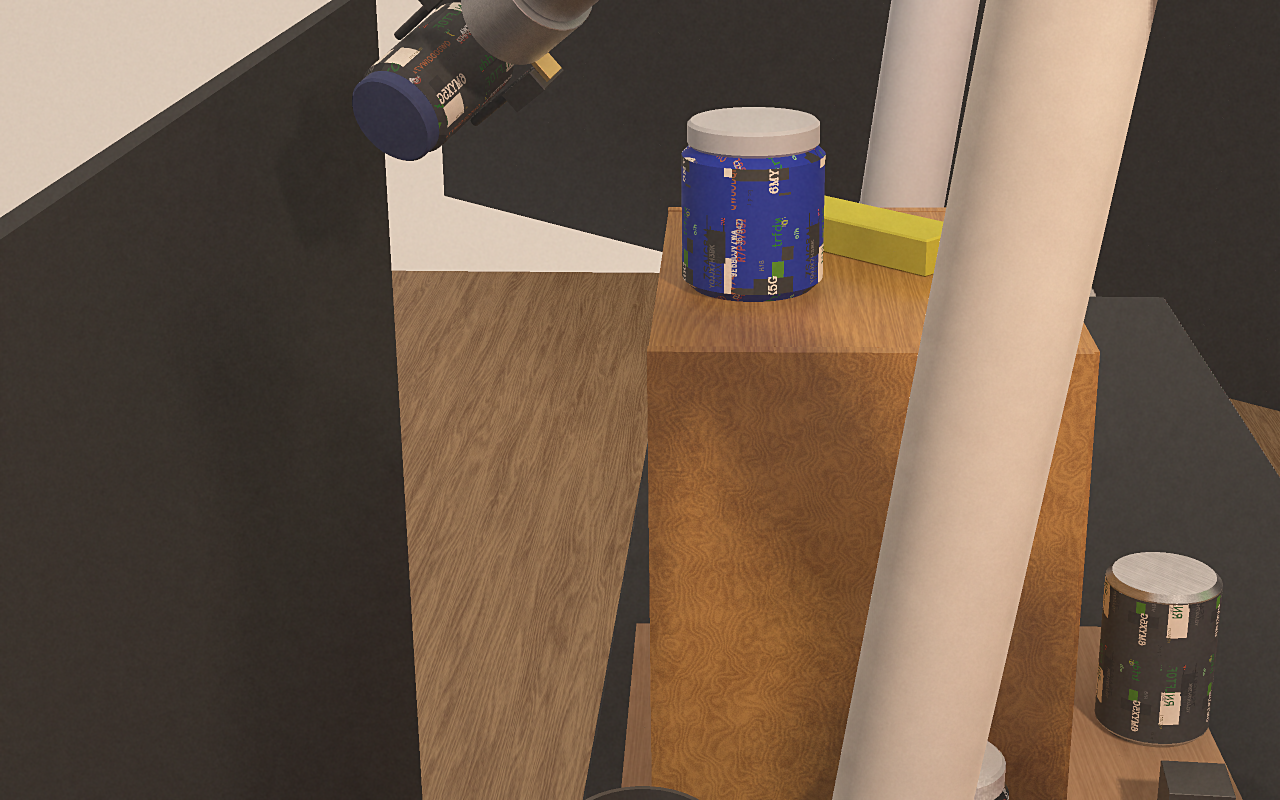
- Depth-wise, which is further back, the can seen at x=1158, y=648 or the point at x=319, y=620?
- Between the point at x=319, y=620 and the can seen at x=1158, y=648, the one that lies farther from the camera is the point at x=319, y=620.
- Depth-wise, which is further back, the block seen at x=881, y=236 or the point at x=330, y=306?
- Between the point at x=330, y=306 and the block seen at x=881, y=236, the one that lies farther from the camera is the point at x=330, y=306.
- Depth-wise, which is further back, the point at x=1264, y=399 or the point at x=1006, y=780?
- Between the point at x=1006, y=780 and the point at x=1264, y=399, the one that lies farther from the camera is the point at x=1264, y=399.
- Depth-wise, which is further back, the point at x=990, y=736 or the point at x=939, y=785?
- Between the point at x=939, y=785 and the point at x=990, y=736, the one that lies farther from the camera is the point at x=990, y=736.
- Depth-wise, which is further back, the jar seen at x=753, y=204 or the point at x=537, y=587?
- Between the point at x=537, y=587 and the jar seen at x=753, y=204, the one that lies farther from the camera is the point at x=537, y=587.
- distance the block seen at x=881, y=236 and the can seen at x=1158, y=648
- The distance separating the block seen at x=881, y=236 and the can seen at x=1158, y=648 is roughly 0.321 metres.
